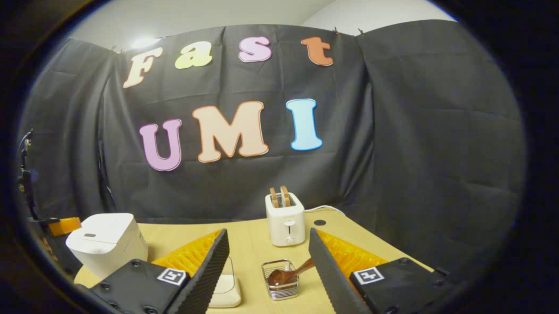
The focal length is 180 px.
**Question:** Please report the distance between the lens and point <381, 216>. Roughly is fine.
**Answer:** approximately 0.85 metres

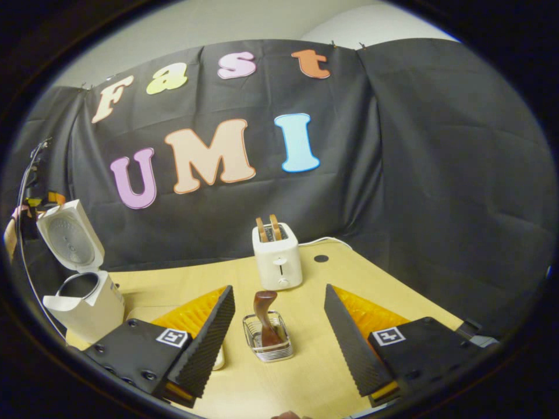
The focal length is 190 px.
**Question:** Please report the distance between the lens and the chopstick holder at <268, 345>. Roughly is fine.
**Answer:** approximately 0.23 metres

